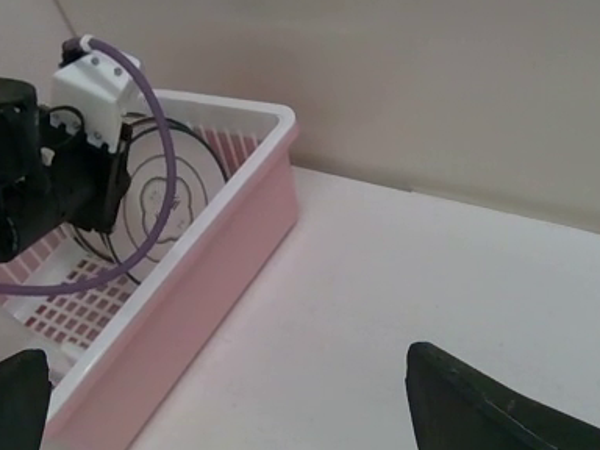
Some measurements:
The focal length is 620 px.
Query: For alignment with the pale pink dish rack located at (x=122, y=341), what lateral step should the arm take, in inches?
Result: 4.0 inches left
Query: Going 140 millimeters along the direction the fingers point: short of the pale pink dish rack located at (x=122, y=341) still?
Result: yes
